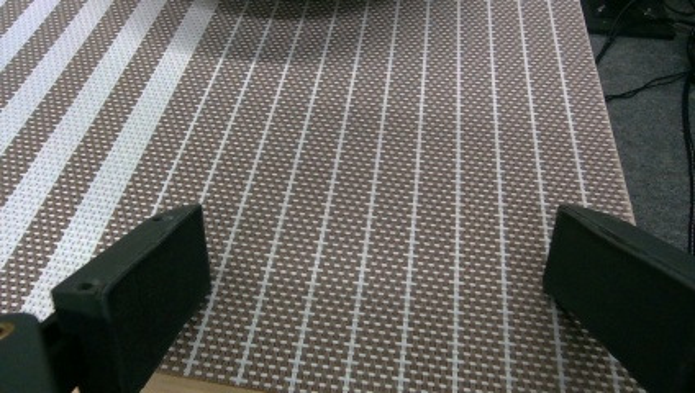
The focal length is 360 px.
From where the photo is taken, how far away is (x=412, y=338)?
0.089 m

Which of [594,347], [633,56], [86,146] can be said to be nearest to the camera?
[594,347]

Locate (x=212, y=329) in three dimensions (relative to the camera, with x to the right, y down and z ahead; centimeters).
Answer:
(-3.4, 3.4, 9.0)

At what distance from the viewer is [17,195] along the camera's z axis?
0.358 ft

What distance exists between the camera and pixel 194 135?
11.9 centimetres

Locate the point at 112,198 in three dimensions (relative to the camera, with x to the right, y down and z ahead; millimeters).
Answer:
(-72, 1, 108)

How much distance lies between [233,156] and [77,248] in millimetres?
51

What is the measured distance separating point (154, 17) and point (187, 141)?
0.230ft

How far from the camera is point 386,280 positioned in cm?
9.6

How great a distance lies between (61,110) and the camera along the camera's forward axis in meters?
0.125

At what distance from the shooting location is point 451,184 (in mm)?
110

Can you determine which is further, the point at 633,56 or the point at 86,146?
the point at 633,56

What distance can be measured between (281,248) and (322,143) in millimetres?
38

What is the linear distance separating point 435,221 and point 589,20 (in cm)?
141.3

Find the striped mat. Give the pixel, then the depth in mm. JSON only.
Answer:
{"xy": [353, 164], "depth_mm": 114}

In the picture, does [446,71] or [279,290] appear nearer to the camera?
[279,290]

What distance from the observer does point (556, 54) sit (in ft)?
0.448

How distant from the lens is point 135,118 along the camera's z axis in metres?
0.123
